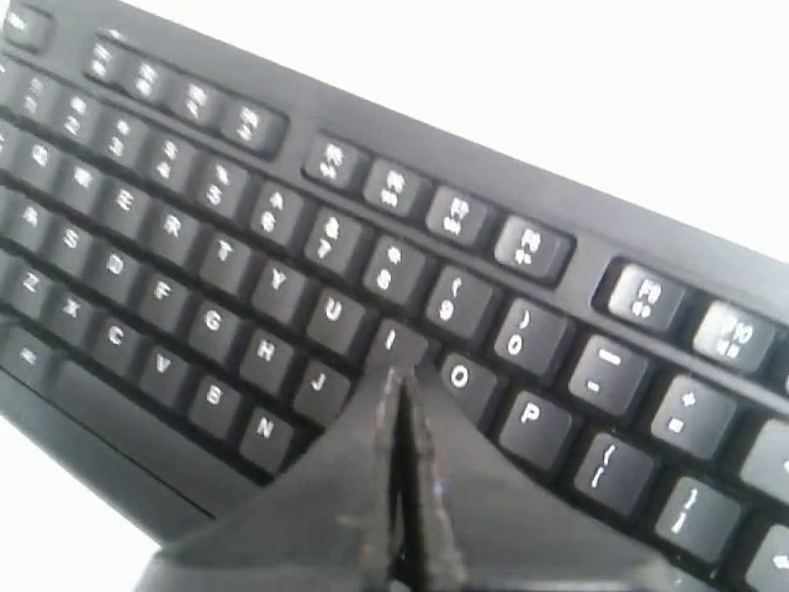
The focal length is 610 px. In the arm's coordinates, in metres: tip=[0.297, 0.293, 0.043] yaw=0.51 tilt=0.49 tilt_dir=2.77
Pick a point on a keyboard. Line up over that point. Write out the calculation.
Keyboard: at (234, 234)
Going straight down, the gripper lands at: (443, 406)
Offset right in the image ≈ -0.065 m
Offset up in the image ≈ 0.044 m
Image right, in the arm's axes = (cos(yaw), sin(yaw)) = (cos(0.51), sin(0.51)) = (0.873, 0.488)
Image up, in the arm's axes = (-sin(yaw), cos(yaw)) = (-0.488, 0.873)
Move = offset right · image right + offset up · image up = -0.065 · (0.873, 0.488) + 0.044 · (-0.488, 0.873) = (-0.078, 0.007) m
New position = tip + move = (0.297, 0.293) + (-0.078, 0.007) = (0.219, 0.300) m
Distance to move = √((-0.078)² + 0.007²) = 0.078 m
Lined up already (within 0.02 m)? 0.078 ≥ 0.02, so no
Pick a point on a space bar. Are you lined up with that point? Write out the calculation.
Space bar: at (170, 456)
Going straight down, the gripper lands at: (443, 406)
Offset right in the image ≈ -0.083 m
Offset up in the image ≈ -0.022 m
Image right, in the arm's axes = (cos(yaw), sin(yaw)) = (cos(0.51), sin(0.51)) = (0.873, 0.488)
Image up, in the arm's axes = (-sin(yaw), cos(yaw)) = (-0.488, 0.873)
Move = offset right · image right + offset up · image up = -0.083 · (0.873, 0.488) + (-0.022) · (-0.488, 0.873) = (-0.062, -0.060) m
New position = tip + move = (0.297, 0.293) + (-0.062, -0.060) = (0.235, 0.233) m
Distance to move = √((-0.062)² + (-0.060)²) = 0.086 m
Lined up (within 0.02 m)? 0.086 ≥ 0.02, so no
